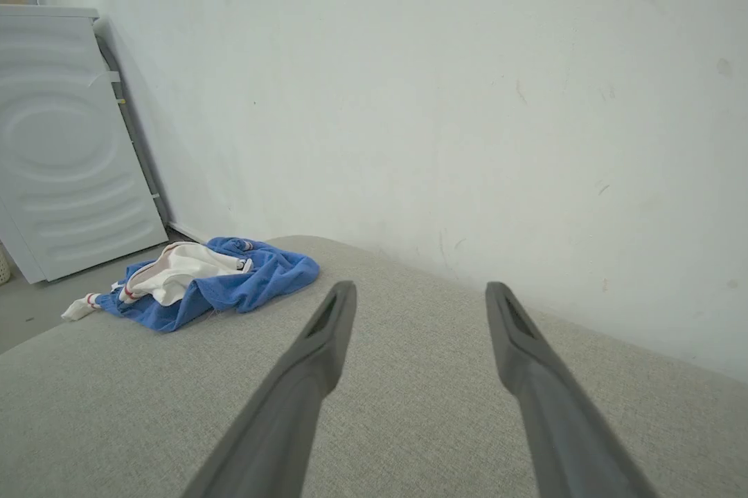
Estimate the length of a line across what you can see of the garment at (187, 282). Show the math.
Real size: about 30.4 cm
Endpoints: (61, 315), (299, 254)
Size in the image = sqrt((299 - 61)^2 + (315 - 254)^2) = 246 px
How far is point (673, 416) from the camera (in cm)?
25.6
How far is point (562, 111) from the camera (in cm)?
39.7
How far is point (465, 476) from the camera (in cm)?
21.3
